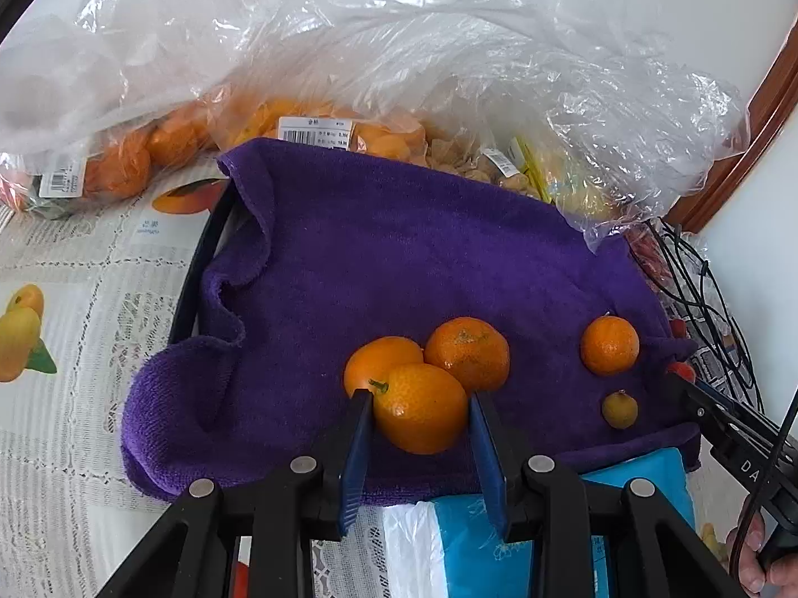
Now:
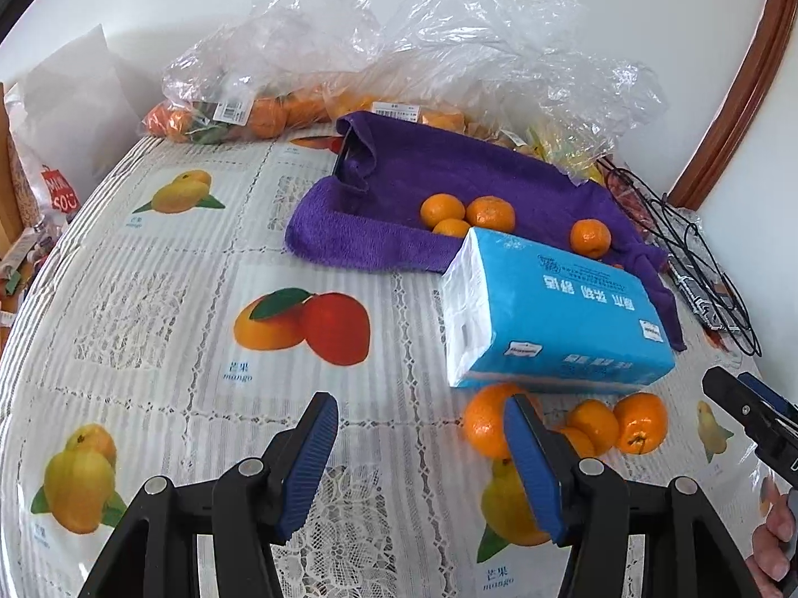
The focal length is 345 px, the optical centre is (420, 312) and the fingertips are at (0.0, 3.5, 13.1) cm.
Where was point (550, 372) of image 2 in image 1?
out of view
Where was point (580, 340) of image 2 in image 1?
out of view
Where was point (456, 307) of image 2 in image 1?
[407, 591]
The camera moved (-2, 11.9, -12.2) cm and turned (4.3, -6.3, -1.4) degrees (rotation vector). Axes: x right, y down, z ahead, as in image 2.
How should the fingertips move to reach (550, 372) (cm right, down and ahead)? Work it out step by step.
In image 1: out of view, so can't triangulate
Depth ≈ 18.5 cm
Right of the camera ≈ 7.5 cm
Down from the camera ≈ 3.4 cm
Offset = (right, down, depth) - fingertips = (7.5, 3.4, 18.5) - (0.0, 3.5, 13.1) = (7.5, -0.1, 5.4) cm
Would the fingertips close on that exact spot? no
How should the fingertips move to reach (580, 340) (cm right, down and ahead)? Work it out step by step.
In image 1: out of view, so can't triangulate
Depth ≈ 17.1 cm
Right of the camera ≈ 8.6 cm
Down from the camera ≈ 1.5 cm
Offset = (right, down, depth) - fingertips = (8.6, 1.5, 17.1) - (0.0, 3.5, 13.1) = (8.6, -2.0, 4.0) cm
Would the fingertips close on that exact spot? no
